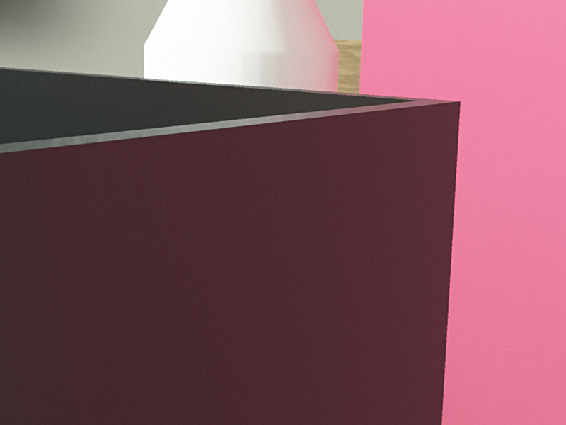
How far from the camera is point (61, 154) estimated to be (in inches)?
8.47

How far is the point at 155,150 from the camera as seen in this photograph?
0.784 ft

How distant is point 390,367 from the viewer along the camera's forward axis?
0.349 m

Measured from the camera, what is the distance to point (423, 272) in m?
0.360

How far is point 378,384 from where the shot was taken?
1.127ft

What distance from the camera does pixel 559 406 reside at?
0.705 metres

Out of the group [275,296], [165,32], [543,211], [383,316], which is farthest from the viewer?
[543,211]

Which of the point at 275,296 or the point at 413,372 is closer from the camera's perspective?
the point at 275,296

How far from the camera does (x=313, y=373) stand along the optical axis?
0.308 m

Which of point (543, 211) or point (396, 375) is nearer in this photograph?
point (396, 375)

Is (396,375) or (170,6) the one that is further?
(170,6)

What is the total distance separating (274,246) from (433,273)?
100 millimetres

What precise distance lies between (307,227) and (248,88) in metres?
0.123

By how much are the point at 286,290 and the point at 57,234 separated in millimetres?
89

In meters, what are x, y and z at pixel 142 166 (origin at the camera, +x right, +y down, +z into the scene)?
(-0.031, -0.010, 0.236)

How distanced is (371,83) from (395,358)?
587mm

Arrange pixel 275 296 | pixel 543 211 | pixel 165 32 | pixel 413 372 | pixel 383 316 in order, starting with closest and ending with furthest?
pixel 275 296, pixel 383 316, pixel 413 372, pixel 165 32, pixel 543 211

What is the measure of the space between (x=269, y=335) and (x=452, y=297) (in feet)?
1.794

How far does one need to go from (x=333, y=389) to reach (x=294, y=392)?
0.072 ft

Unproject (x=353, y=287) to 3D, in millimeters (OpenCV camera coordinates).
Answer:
(21, 23, 322)

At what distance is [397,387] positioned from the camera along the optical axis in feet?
1.165

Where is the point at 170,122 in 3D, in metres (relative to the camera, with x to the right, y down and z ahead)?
(-0.046, -0.036, 0.430)

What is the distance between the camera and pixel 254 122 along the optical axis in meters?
0.273
